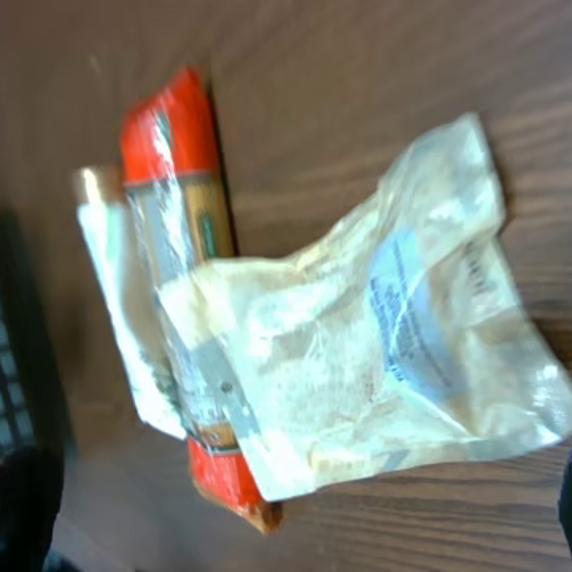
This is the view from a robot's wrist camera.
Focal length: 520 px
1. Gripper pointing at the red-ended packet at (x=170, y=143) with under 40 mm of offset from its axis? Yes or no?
No
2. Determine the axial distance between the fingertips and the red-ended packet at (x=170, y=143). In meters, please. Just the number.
0.256
